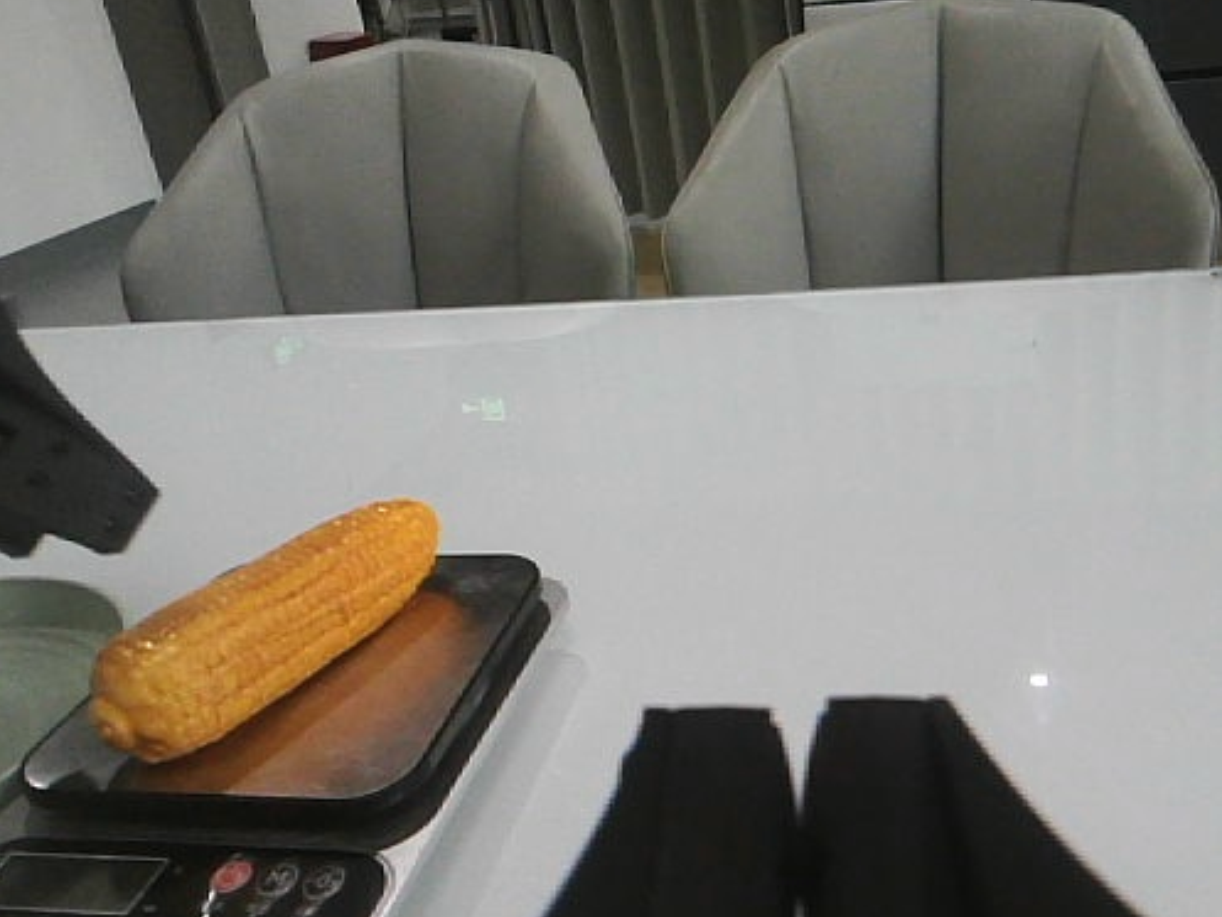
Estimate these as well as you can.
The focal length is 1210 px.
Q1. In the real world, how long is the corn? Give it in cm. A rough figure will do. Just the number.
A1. 13

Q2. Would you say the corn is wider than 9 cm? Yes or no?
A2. No.

